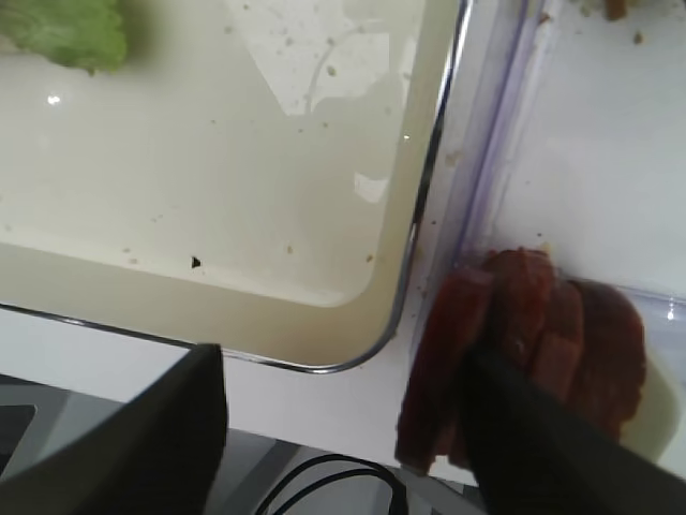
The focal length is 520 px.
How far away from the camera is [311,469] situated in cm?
37.0

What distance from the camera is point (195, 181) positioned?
178 millimetres

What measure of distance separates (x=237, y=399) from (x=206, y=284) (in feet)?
0.184

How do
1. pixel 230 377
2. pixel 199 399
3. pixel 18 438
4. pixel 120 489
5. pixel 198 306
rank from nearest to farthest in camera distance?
pixel 120 489 < pixel 199 399 < pixel 198 306 < pixel 230 377 < pixel 18 438

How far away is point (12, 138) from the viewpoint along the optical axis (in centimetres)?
18.1

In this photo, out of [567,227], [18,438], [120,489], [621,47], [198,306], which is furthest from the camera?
[18,438]

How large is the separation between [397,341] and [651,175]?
9.9 centimetres

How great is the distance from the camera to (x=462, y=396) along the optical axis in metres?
0.119

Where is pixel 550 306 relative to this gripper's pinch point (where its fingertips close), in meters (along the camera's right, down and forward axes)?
(0.051, -0.017, 0.012)

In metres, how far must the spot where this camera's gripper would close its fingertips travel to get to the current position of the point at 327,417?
0.105

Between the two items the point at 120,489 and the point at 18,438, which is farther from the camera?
the point at 18,438

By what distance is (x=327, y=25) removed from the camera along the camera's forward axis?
0.496 ft

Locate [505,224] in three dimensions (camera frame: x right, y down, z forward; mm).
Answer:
(52, -5, 170)

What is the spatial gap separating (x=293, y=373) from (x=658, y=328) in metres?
0.132

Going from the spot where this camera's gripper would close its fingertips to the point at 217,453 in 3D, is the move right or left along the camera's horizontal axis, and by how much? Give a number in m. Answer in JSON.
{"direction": "left", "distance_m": 0.027}

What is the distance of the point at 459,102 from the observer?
0.514ft

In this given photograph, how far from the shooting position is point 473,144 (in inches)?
6.34

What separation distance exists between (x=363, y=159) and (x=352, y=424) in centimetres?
11.3

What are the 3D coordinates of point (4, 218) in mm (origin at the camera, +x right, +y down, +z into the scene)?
(-126, -8, 195)

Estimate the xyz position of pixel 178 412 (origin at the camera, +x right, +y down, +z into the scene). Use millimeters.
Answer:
(-29, 29, 91)

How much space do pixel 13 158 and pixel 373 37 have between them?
13.1 centimetres

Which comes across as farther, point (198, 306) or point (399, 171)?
point (198, 306)

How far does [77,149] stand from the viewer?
179 mm

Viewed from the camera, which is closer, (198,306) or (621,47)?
(621,47)

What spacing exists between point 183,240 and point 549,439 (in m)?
0.144

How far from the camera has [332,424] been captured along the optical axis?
8.56 inches

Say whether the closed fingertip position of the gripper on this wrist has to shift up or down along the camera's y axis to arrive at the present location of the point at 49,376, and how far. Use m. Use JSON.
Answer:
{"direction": "down", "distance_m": 0.026}
